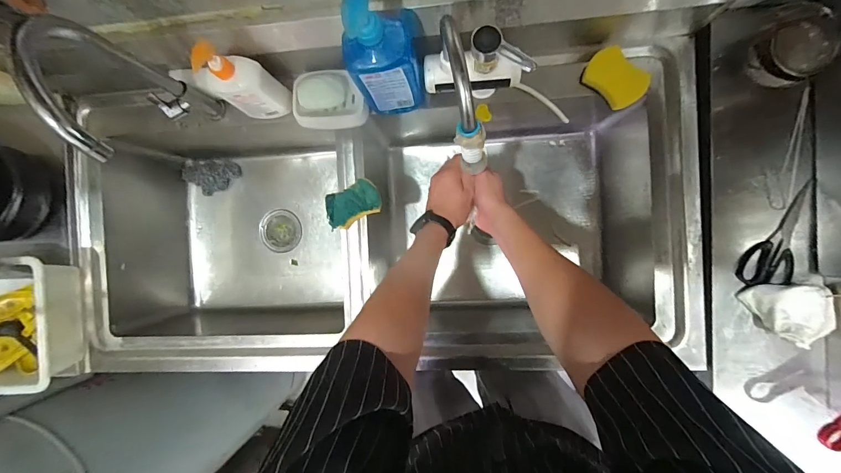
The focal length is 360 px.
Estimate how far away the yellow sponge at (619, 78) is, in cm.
59.8
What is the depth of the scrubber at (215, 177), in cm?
95.4
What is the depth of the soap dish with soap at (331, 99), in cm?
64.1
